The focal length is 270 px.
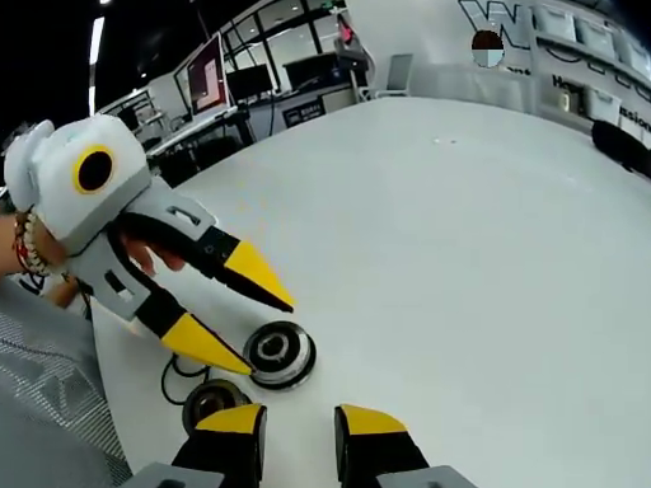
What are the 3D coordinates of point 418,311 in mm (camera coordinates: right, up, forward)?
(64, -45, 171)

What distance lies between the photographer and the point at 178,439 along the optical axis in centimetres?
11.7

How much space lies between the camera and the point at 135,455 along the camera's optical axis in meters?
0.104

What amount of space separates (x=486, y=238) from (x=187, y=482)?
0.262 m

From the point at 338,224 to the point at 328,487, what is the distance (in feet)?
0.747

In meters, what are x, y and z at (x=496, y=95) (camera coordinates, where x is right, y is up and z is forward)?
(1.014, 0.893, 1.166)

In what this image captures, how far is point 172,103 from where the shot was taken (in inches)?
153.71

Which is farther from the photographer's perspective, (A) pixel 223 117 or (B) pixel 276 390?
(A) pixel 223 117

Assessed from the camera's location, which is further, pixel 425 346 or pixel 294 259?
pixel 294 259

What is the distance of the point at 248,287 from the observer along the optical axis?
0.153 metres

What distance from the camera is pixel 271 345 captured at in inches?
5.82

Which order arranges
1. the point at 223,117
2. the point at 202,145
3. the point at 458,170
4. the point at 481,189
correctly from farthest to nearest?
1. the point at 202,145
2. the point at 223,117
3. the point at 458,170
4. the point at 481,189

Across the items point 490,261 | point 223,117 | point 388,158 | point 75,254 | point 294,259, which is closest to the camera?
point 75,254

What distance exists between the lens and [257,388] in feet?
0.476

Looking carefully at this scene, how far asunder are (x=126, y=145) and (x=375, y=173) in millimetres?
305

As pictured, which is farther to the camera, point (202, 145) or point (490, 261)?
point (202, 145)

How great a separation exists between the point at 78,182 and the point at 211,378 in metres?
0.150

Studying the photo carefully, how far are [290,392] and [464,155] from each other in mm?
409

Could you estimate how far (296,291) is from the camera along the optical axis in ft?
0.679

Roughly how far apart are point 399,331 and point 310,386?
6.7 centimetres

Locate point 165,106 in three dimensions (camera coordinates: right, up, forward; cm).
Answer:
(-281.7, 264.8, 383.6)

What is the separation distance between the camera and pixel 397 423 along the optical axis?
0.077 metres

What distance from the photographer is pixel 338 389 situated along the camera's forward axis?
138mm
